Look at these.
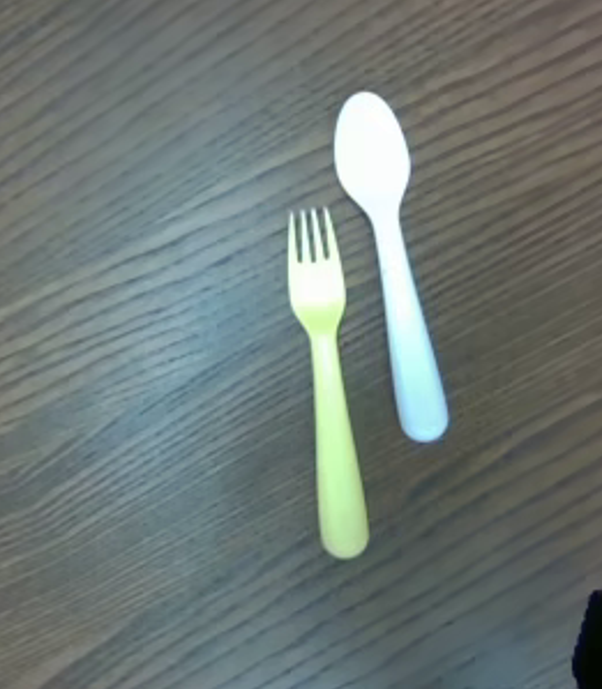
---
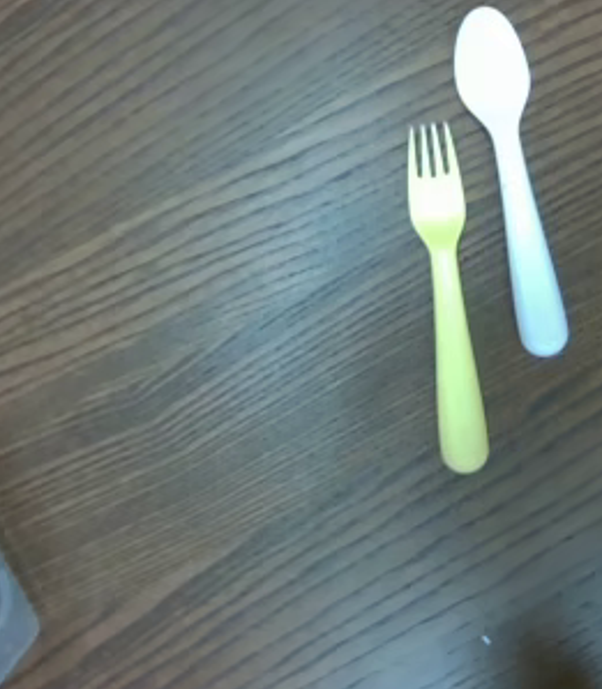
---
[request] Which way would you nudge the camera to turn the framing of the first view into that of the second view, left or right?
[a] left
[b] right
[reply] [a] left
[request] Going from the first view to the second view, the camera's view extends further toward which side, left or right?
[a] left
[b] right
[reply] [a] left
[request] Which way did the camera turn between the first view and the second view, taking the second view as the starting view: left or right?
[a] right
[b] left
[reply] [a] right
